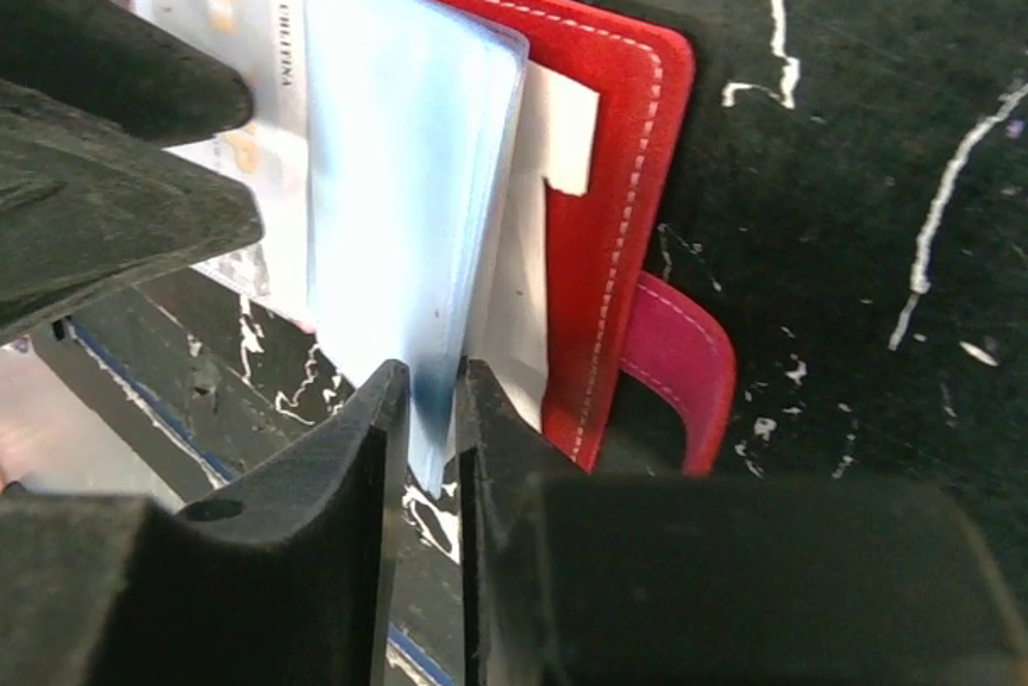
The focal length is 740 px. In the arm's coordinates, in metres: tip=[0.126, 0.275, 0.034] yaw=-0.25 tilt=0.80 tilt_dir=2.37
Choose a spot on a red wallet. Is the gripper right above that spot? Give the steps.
Red wallet: pixel (627, 58)
Spot straight below the gripper: (444, 363)
Gap right in the picture ~ 0.027 m
Gap up in the picture ~ 0.064 m
Picture right, in the arm's axes = (cos(yaw), sin(yaw)) = (cos(-0.25), sin(-0.25)) = (0.969, -0.247)
Picture up, in the arm's axes = (-sin(yaw), cos(yaw)) = (0.247, 0.969)
Move = gap right * picture right + gap up * picture up = 0.027 * (0.969, -0.247) + 0.064 * (0.247, 0.969) = (0.042, 0.055) m
Goal = tip + move = (0.126, 0.275) + (0.042, 0.055) = (0.168, 0.330) m
Length of the move = sqrt(0.042**2 + 0.055**2) = 0.069 m
Lined up (within 0.02 m)? 0.069 >= 0.02, so no
